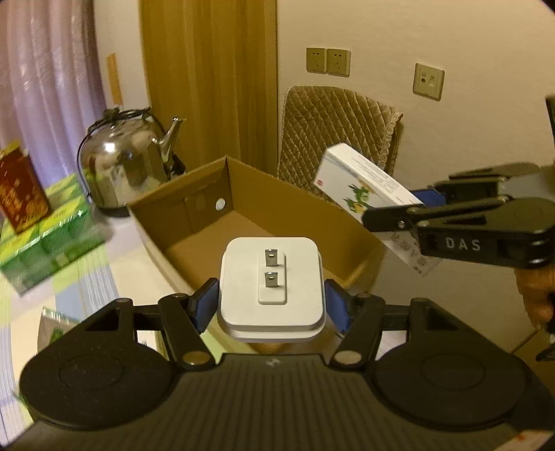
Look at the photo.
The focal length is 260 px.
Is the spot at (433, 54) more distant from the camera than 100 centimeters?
no
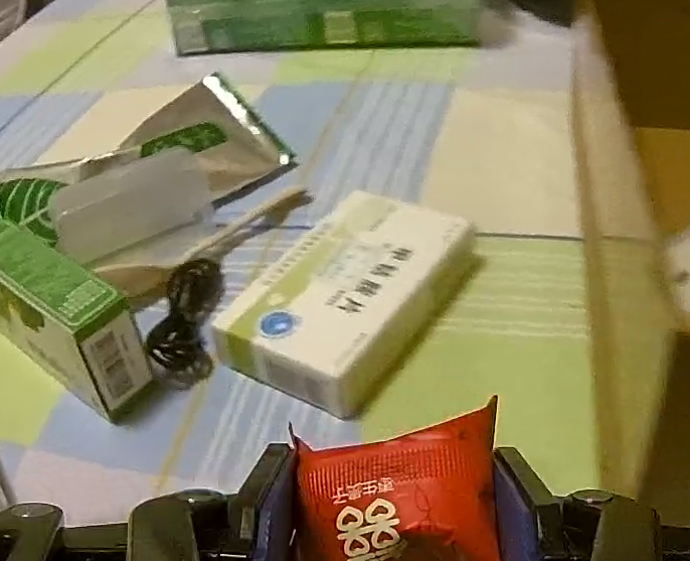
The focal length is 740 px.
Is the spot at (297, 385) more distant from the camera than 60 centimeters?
no
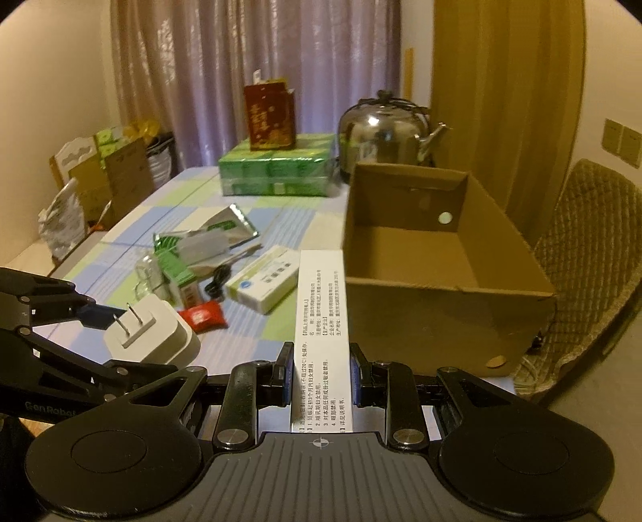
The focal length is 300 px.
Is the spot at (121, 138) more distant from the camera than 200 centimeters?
no
